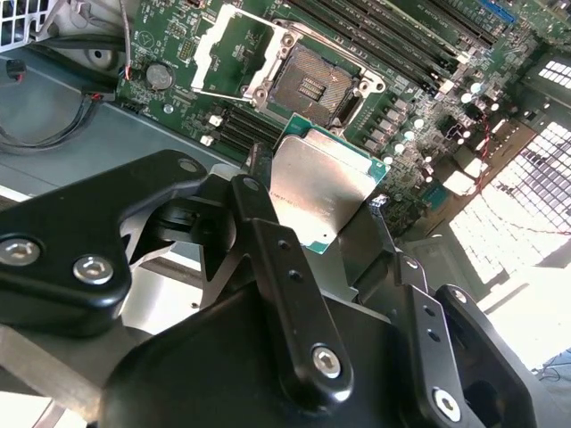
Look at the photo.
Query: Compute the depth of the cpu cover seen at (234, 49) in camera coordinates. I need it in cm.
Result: It's 27.4 centimetres away.
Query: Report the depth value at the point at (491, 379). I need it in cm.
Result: Approximately 9.0 centimetres.
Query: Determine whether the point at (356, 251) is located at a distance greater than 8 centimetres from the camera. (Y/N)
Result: Y
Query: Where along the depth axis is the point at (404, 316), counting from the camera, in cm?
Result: Close to 9.0 centimetres.
